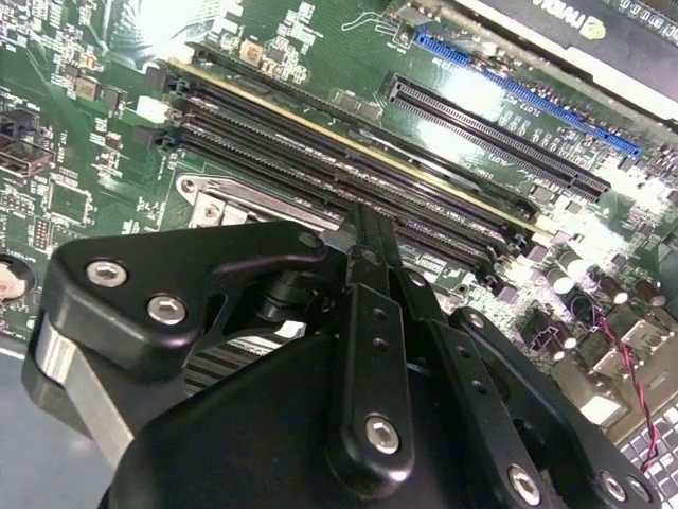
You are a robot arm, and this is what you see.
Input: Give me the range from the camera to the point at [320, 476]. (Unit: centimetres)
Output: 6.0
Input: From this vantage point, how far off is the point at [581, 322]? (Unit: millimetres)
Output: 190
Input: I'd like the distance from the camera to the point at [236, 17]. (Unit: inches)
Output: 5.6
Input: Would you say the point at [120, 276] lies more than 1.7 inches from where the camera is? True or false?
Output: true
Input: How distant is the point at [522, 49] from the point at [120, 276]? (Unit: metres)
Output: 0.086
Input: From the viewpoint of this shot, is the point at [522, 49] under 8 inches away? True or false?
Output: true
